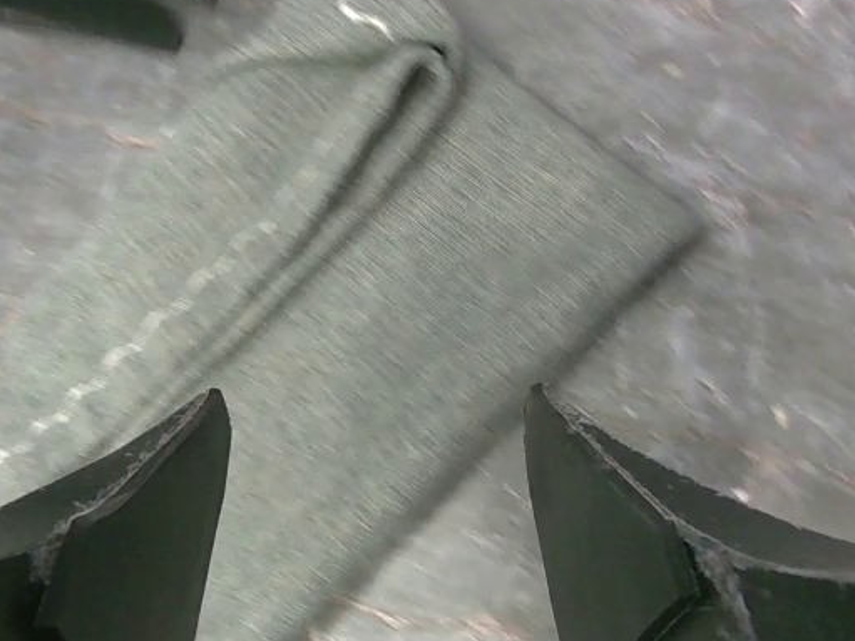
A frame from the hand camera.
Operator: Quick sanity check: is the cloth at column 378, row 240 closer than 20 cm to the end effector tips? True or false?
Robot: True.
